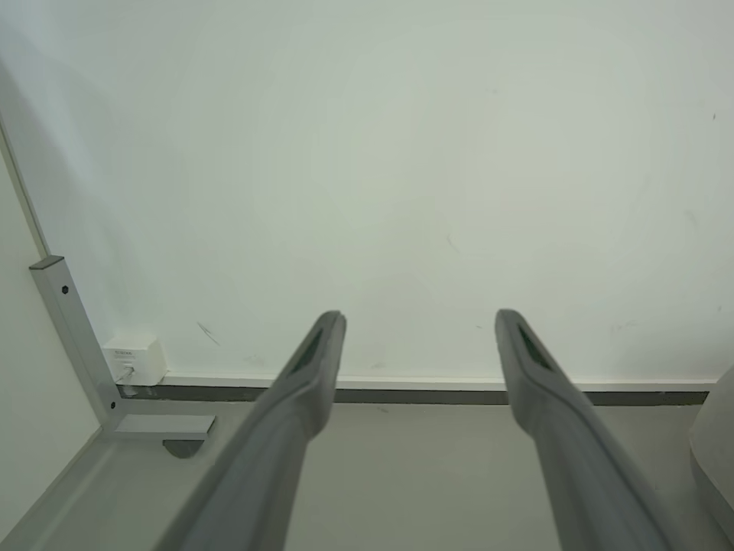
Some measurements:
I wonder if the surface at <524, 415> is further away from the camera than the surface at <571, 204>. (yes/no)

No.

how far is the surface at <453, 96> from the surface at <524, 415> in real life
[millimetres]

567 mm.

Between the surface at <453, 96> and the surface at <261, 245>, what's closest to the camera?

The surface at <453, 96>.

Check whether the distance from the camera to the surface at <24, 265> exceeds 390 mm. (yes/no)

Yes.

